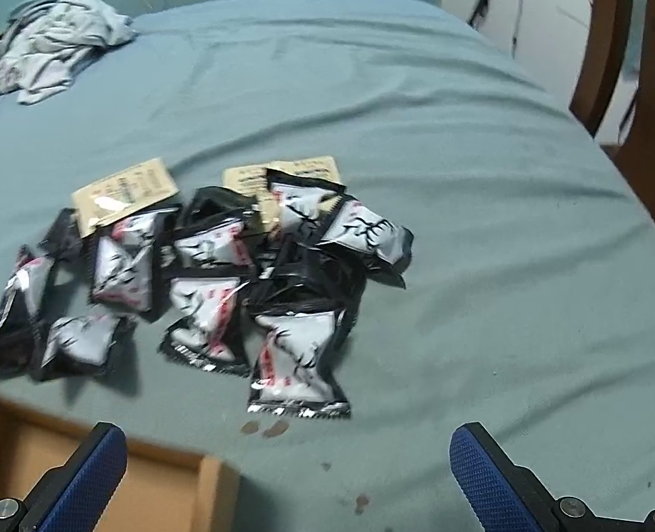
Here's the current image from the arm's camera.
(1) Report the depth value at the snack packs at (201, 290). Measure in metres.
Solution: 0.211 metres from the camera.
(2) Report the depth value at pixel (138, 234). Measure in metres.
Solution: 0.240 metres from the camera.
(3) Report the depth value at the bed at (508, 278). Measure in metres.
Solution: 0.261 metres from the camera.
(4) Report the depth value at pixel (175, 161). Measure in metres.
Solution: 0.323 metres from the camera.
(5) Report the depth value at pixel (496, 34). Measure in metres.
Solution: 1.186 metres from the camera.
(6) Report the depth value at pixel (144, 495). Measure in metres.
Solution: 0.165 metres from the camera.
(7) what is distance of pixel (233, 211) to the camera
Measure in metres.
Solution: It's roughly 0.242 metres from the lens.
